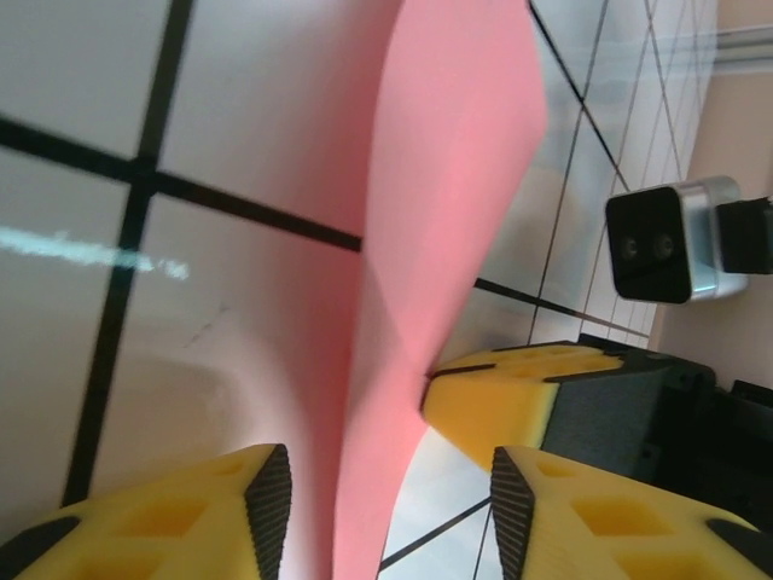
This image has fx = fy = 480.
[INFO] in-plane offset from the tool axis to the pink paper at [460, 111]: Right 2.0 centimeters / up 5.8 centimeters
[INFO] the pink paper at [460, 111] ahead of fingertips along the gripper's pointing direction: 7.9 centimeters
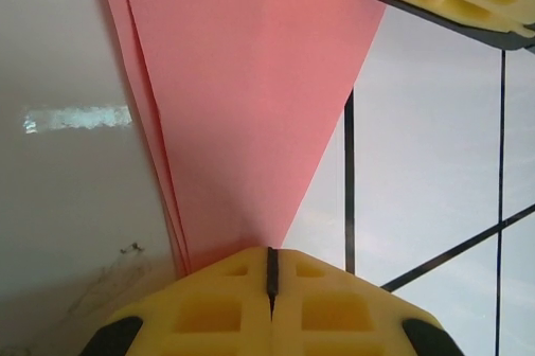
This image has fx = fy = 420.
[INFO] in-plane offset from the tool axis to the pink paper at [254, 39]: Left 0.4 centimeters / up 4.7 centimeters
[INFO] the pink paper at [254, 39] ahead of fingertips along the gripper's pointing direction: 2.2 centimeters
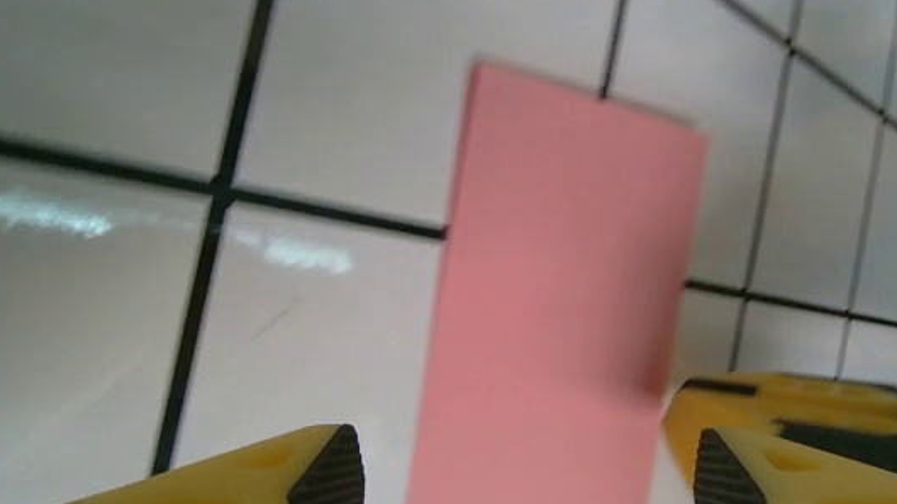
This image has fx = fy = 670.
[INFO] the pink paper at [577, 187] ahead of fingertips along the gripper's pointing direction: 10.9 centimeters
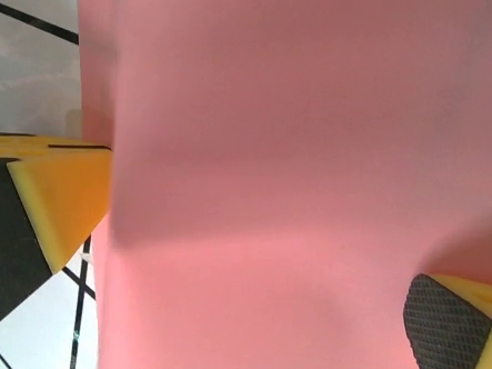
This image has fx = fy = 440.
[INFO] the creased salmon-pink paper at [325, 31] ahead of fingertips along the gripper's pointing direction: 3.3 centimeters
